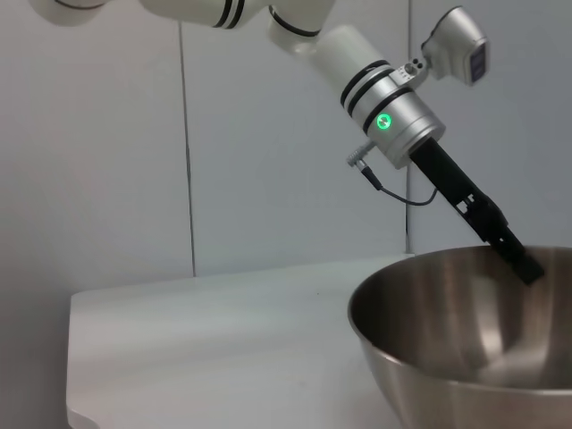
> I want to know how far the bowl at pixel x=465, y=358 is from the camera. (Unit: millimetres) No need to be exact. Tell me briefly.
468 mm from the camera.
> Depth reading at the point at x=490, y=258 (millimetres)? No need to be exact. Answer in a sentence.
That's 488 mm.
> what depth is the point at x=287, y=218 at
(Unit: millimetres) No need to be exact. Answer in a sentence.
The depth is 943 mm.
> If I drew a straight line from the bowl at pixel x=465, y=358 to the point at x=55, y=287, how long would it be (millimetres)? No need to be exact. Tell me briefly.
Approximately 610 mm.
> The point at x=95, y=301 — depth (millimetres)? No need to be exact. Tell me briefly.
766 mm, roughly.
